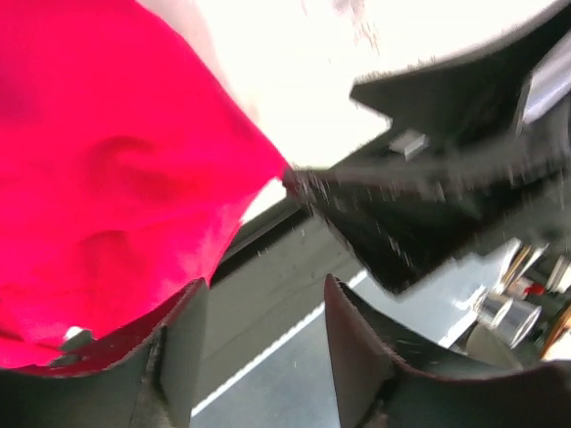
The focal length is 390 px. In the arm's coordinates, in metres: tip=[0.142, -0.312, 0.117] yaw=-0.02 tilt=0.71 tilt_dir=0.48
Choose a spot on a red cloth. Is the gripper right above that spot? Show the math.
Red cloth: pixel (109, 168)
Where the gripper would land: (184, 216)
Offset right in the picture ≈ -0.029 m
Offset up in the picture ≈ 0.030 m
Picture right, in the arm's axes = (cos(yaw), sin(yaw)) = (cos(-0.02), sin(-0.02)) = (1.000, -0.020)
Picture up, in the arm's axes = (-sin(yaw), cos(yaw)) = (0.020, 1.000)
Move = offset right * picture right + offset up * picture up = -0.029 * (1.000, -0.020) + 0.030 * (0.020, 1.000) = (-0.028, 0.031) m
Goal = tip + move = (0.142, -0.312) + (-0.028, 0.031) = (0.114, -0.281) m
Length of the move = sqrt((-0.028)^2 + 0.031^2) = 0.042 m
Lined up (within 0.02 m)? 0.042 >= 0.02, so no
